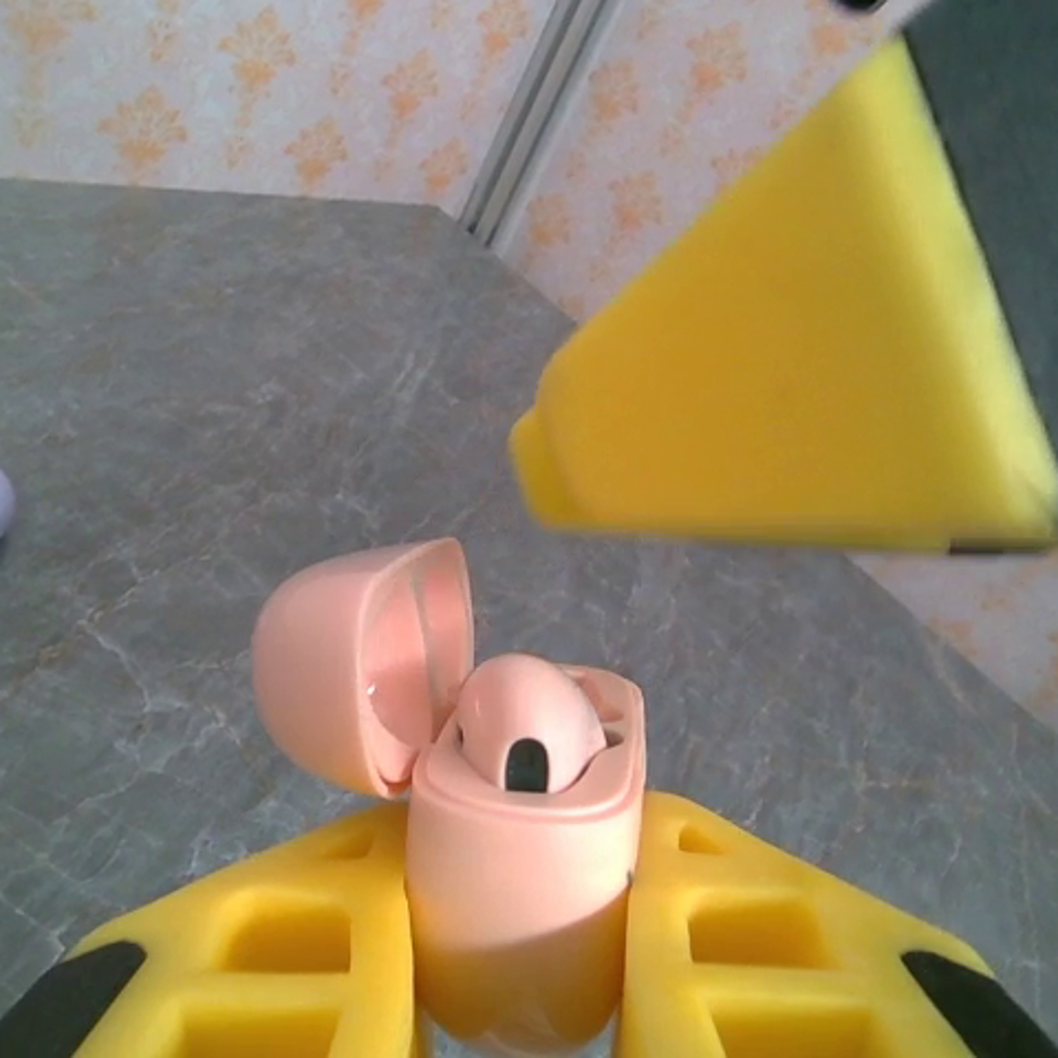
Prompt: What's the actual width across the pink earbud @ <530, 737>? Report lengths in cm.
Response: Roughly 1.2 cm.

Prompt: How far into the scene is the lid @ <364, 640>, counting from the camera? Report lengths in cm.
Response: The camera is 7.2 cm from the lid @ <364, 640>.

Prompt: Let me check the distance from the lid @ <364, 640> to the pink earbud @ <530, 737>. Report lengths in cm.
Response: The distance is about 1.6 cm.

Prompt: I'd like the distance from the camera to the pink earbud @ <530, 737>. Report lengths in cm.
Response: Approximately 7.0 cm.

